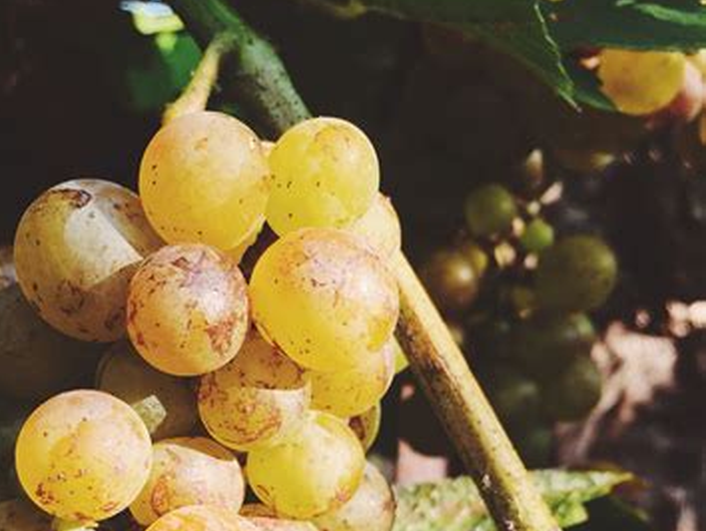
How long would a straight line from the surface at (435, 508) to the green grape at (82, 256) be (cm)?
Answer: I get 10.1 centimeters.
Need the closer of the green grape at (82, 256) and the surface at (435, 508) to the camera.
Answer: Looks like the green grape at (82, 256).
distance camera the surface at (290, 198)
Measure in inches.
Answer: Somewhere near 8.4 inches.
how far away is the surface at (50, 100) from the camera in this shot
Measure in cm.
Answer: Depth: 30.9 centimeters.
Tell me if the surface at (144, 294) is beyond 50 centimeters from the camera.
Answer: no
